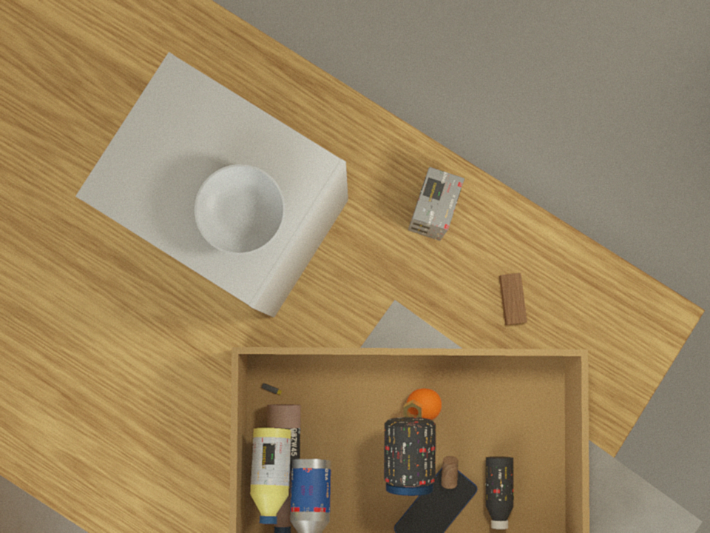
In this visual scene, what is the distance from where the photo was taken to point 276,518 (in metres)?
2.056

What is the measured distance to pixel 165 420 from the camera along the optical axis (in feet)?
7.183

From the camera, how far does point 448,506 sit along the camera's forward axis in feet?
7.099

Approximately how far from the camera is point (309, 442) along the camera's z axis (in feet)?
7.155

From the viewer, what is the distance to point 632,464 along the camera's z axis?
9.742 ft

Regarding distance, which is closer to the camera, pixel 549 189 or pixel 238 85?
pixel 238 85

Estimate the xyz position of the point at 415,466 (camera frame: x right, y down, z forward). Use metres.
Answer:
(0.102, 0.337, 2.026)

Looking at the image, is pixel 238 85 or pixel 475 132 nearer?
pixel 238 85

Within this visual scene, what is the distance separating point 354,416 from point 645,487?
0.541m

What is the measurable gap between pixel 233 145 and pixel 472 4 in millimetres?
1449

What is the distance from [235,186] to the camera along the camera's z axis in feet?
5.796

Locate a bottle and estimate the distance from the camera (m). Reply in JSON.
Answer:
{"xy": [270, 471], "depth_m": 2.046}

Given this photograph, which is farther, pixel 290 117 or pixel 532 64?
pixel 532 64

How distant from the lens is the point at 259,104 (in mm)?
2231

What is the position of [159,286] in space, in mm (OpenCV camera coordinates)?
(-359, 37, 2207)

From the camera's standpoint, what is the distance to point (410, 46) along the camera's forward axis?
3.048 metres

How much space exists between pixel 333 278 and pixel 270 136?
0.488 metres

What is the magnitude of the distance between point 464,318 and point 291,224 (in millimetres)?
546
